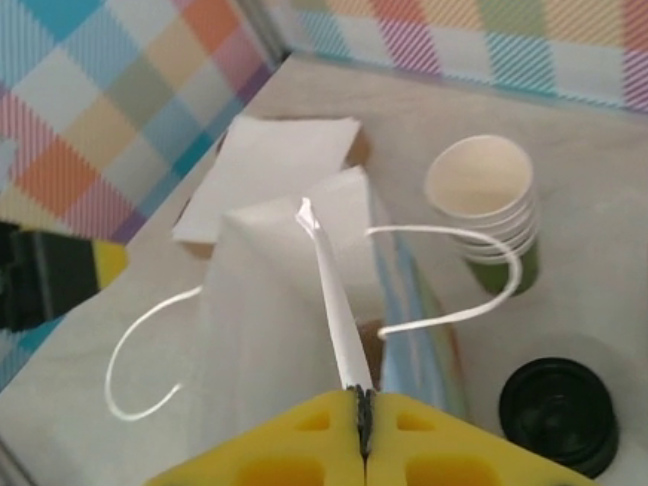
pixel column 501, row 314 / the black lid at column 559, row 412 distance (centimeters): 13.2
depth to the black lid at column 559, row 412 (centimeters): 48.1
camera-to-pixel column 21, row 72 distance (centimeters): 75.8
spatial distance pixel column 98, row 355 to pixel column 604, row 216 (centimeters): 64.4
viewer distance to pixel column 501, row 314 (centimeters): 59.4
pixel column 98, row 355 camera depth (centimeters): 78.8
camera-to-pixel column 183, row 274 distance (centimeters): 80.9
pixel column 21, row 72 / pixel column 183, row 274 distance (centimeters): 33.4
